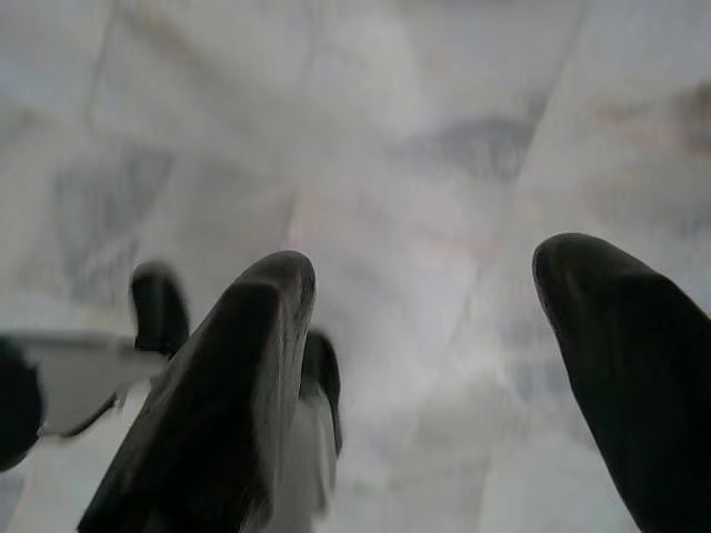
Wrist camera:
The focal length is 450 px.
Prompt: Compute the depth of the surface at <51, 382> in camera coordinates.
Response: 33.9 cm

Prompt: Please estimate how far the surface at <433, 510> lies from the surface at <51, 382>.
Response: 52.3 cm

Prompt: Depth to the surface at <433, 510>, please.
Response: 63.7 cm

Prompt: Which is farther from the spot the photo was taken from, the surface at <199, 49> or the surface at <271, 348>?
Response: The surface at <199, 49>

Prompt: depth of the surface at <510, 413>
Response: 61.4 cm

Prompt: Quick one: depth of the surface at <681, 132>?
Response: 56.4 cm

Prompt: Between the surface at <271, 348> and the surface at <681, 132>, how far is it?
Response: 67.8 cm

